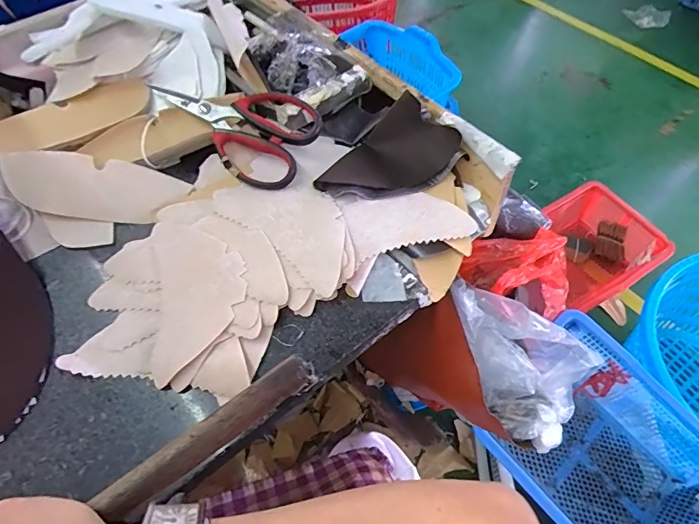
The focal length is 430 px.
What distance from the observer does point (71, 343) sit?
0.36 meters

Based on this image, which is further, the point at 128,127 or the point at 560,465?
the point at 560,465

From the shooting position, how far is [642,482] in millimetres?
726

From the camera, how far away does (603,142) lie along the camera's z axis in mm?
1344

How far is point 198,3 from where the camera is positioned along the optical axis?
523 mm

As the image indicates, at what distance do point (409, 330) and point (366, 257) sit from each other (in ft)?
0.47

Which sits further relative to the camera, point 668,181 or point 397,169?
point 668,181

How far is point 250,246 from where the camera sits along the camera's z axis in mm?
389

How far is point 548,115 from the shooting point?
1439 mm

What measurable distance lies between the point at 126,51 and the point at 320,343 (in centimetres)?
37.3

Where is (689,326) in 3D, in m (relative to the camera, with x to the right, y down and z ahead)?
(0.852, 0.161, 1.006)

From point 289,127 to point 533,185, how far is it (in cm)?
111.6

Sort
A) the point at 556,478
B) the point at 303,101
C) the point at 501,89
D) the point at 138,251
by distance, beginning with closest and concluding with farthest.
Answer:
the point at 138,251, the point at 303,101, the point at 556,478, the point at 501,89

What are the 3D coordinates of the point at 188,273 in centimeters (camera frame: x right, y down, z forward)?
(-13.7, 1.0, 38.3)

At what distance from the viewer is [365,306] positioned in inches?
14.49

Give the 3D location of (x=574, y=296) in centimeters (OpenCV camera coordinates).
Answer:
(61.5, 9.4, 112.3)

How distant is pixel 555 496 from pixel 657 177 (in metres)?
1.09

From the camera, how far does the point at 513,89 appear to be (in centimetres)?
153.0

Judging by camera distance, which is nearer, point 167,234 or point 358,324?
point 358,324

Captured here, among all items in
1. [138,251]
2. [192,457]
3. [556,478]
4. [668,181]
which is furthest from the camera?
[668,181]

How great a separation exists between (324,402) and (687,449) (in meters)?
0.71

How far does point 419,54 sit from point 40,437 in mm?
1169

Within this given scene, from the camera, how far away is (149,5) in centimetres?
47.9
